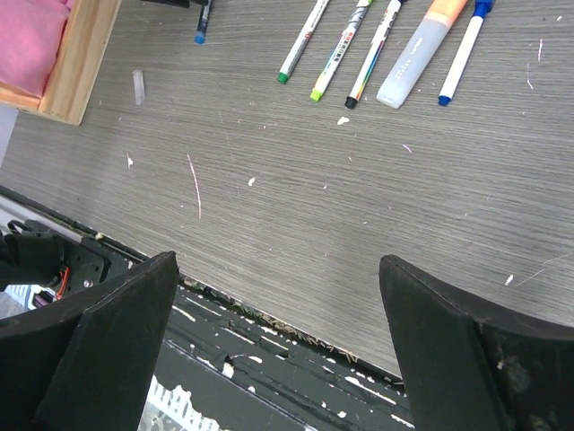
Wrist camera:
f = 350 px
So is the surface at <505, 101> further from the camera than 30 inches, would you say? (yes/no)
No.
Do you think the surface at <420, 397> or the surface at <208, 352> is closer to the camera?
The surface at <420, 397>, by the look of it.
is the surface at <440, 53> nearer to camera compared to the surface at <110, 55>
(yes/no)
Yes.
